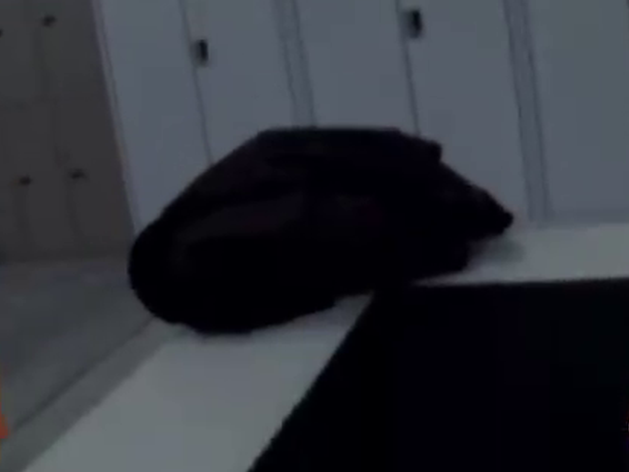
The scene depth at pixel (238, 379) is 0.78 meters.
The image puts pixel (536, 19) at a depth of 3.24 meters.
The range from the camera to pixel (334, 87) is 3.60 meters.
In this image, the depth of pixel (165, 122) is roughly 3.88 meters.
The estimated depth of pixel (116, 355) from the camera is 2.95 meters.
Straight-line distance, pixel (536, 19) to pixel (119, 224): 2.29 meters.
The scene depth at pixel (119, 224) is 4.20 meters.
